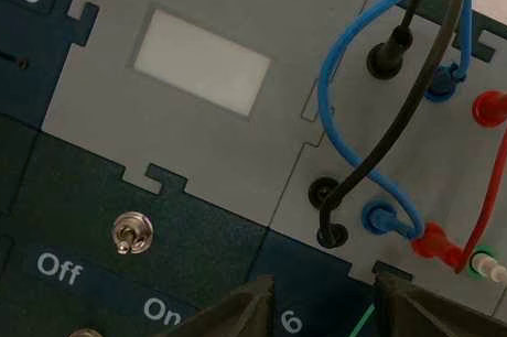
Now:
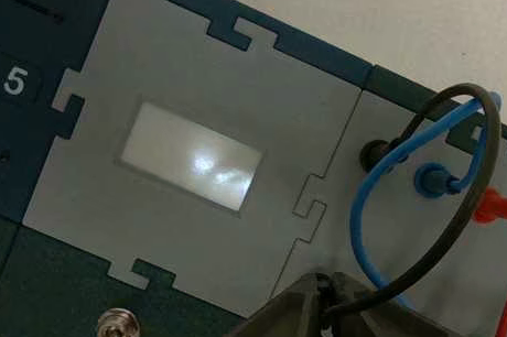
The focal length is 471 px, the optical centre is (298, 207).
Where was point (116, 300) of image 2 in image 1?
[130, 204]
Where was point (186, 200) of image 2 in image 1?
[197, 106]
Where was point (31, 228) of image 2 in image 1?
[49, 134]
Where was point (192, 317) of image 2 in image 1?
[203, 221]
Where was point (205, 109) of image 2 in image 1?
[215, 15]
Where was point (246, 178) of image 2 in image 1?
[255, 84]
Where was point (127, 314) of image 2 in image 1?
[141, 217]
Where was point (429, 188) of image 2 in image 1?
[435, 91]
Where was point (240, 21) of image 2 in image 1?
out of view
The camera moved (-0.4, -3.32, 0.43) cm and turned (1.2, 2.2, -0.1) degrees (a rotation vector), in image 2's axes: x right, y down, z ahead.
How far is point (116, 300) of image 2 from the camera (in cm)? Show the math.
Same point in image 1: (130, 204)
Lens distortion: small
Corrected for the turn = (130, 204) rotated by (-1.2, -2.2, 0.1) degrees = (109, 214)
Parallax in y = 214 - 300 = -86 px
Pixels from centre = 214 - 207 = 7 px
Depth = (focal length * move down - pixels from centre * move ahead) / parallax = (471 * (-3.32) - 7 * 0.43) / (-86) = (-1563.72 - 3.01) / (-86) = -1566.73 / (-86) = 18.2 cm
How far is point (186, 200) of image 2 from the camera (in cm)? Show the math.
Same point in image 1: (197, 106)
Lens distortion: small
Corrected for the turn = (197, 106) rotated by (-1.2, -2.2, 0.1) degrees = (179, 115)
Parallax in y = 115 - 200 = -85 px
Pixels from centre = 115 - 207 = -92 px
Depth = (focal length * move down - pixels from centre * move ahead) / parallax = (471 * (-3.32) - (-92) * 0.43) / (-85) = (-1563.72 - (-39.56)) / (-85) = -1524.16 / (-85) = 17.9 cm
